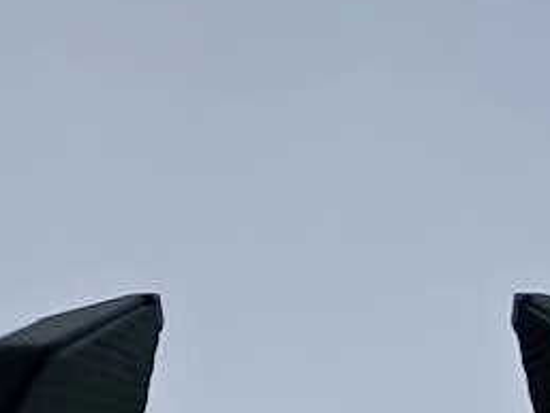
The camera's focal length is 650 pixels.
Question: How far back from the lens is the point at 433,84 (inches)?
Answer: 26.5

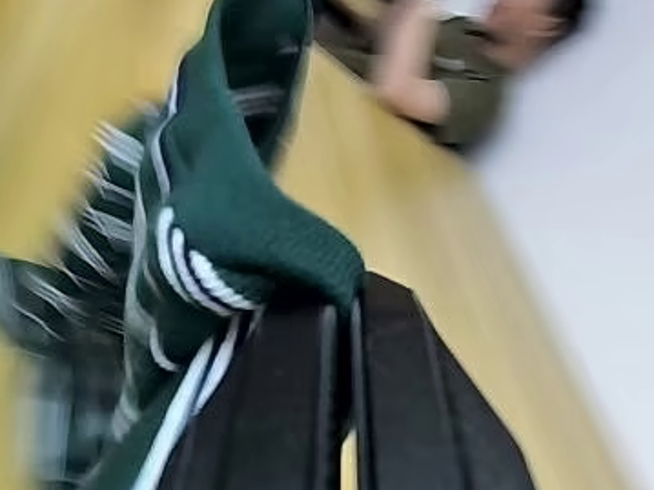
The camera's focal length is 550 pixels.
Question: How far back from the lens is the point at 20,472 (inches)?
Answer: 11.9

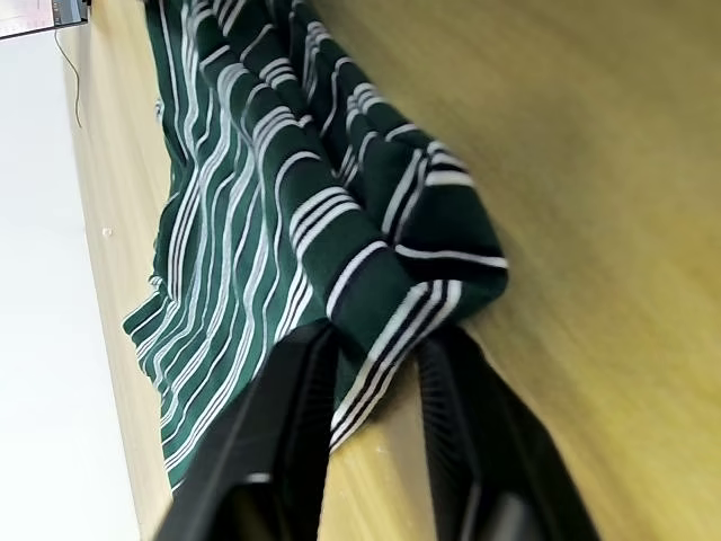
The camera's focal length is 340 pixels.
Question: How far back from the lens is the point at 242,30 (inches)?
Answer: 5.2

